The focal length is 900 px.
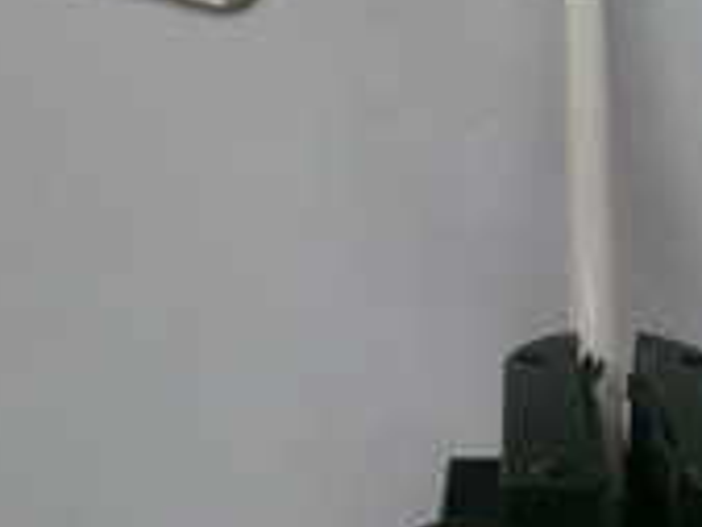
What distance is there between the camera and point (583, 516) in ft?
0.233

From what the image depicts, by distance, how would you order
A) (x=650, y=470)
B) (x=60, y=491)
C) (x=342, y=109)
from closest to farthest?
(x=650, y=470) → (x=60, y=491) → (x=342, y=109)

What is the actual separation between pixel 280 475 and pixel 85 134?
7.9 centimetres

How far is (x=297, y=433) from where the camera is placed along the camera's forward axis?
0.139m

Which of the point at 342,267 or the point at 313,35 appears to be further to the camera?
the point at 313,35

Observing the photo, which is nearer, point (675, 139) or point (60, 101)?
point (675, 139)

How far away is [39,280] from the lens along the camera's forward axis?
165 mm

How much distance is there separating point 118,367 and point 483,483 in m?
0.087

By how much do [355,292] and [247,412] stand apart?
1.01 inches

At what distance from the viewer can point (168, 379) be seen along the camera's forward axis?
0.488 feet

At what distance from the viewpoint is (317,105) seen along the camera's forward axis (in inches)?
6.73

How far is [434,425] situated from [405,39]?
0.255ft

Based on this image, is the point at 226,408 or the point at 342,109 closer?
the point at 226,408

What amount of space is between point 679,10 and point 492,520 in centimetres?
12.3

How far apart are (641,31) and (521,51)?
2.2 cm

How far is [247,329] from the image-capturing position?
15.0 cm

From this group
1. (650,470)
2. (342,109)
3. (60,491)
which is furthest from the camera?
(342,109)

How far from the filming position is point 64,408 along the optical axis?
151 millimetres

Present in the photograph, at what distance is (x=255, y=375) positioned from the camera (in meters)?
0.145

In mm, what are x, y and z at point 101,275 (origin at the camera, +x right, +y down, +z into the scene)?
(-41, 3, 162)

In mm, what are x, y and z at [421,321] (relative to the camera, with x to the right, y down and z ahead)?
(12, 9, 143)

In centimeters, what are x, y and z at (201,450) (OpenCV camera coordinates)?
(-2.2, 2.9, 14.1)

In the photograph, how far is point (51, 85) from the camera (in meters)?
0.188
